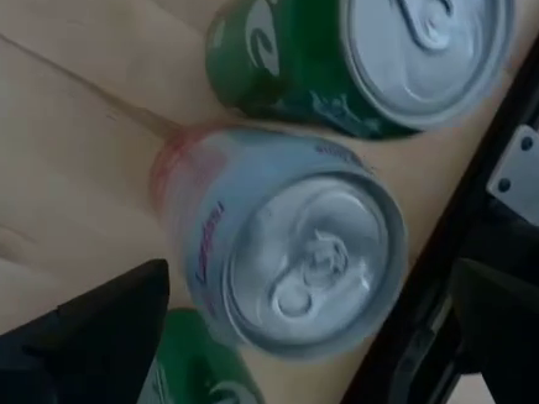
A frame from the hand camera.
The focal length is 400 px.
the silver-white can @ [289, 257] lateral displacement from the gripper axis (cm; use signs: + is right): -0.5
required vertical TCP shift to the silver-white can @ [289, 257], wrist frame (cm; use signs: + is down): -0.8
